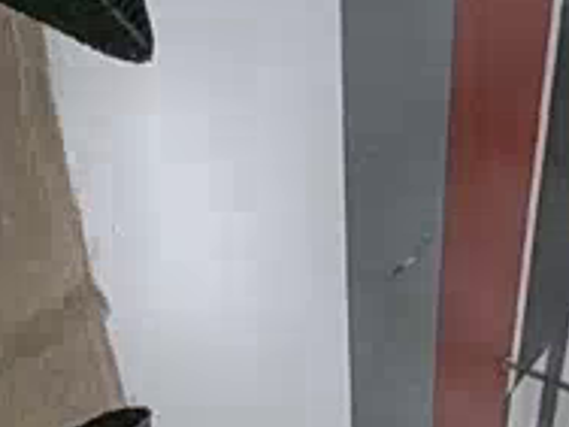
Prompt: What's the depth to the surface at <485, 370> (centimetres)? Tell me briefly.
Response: Seen from the camera, the surface at <485, 370> lies at a depth of 324.8 centimetres.

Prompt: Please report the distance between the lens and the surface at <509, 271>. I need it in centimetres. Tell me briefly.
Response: The camera sees the surface at <509, 271> at a depth of 314.5 centimetres.

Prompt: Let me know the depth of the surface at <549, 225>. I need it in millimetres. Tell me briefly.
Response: The distance between the lens and the surface at <549, 225> is 3423 millimetres.

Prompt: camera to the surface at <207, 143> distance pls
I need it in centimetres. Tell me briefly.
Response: The surface at <207, 143> sits 36.5 centimetres from the camera.

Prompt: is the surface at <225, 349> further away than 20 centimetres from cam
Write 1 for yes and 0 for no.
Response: 1

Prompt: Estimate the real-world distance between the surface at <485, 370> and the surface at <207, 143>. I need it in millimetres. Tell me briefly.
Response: The distance from the surface at <485, 370> to the surface at <207, 143> is 3193 millimetres.

